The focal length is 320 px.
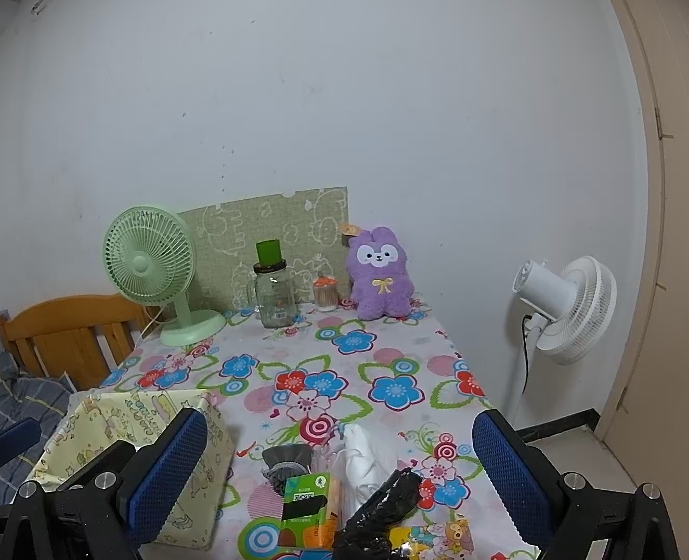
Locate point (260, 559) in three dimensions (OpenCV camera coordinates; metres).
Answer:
(-0.078, 0.253, 0.202)

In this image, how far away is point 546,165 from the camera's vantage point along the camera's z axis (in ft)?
2.423

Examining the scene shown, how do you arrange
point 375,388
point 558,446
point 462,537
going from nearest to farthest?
1. point 462,537
2. point 375,388
3. point 558,446

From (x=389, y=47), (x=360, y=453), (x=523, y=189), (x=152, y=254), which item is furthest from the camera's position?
(x=523, y=189)

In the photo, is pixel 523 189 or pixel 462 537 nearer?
pixel 462 537

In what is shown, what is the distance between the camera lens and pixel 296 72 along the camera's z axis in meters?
0.661

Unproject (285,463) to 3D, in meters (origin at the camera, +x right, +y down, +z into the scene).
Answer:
(-0.060, 0.186, 0.285)

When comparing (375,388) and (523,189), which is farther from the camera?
(523,189)

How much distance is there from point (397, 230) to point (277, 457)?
24.26 inches

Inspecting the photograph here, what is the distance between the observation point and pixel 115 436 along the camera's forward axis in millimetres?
321

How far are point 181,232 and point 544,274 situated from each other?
0.803 meters

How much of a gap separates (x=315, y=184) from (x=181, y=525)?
2.352 feet

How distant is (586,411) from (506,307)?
791 mm

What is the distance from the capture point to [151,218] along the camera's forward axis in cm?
53.6

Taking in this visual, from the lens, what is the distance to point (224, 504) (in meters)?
0.265

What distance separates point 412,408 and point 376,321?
0.291 meters

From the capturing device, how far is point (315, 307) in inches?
31.06

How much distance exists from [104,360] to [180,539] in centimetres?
93.2

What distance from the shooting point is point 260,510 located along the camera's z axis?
26.0 cm

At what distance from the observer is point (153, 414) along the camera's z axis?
1.039ft

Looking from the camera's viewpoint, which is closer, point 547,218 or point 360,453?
point 360,453

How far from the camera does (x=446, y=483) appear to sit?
0.901ft

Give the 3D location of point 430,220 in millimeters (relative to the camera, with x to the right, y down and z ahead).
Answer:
(216, -154, 783)
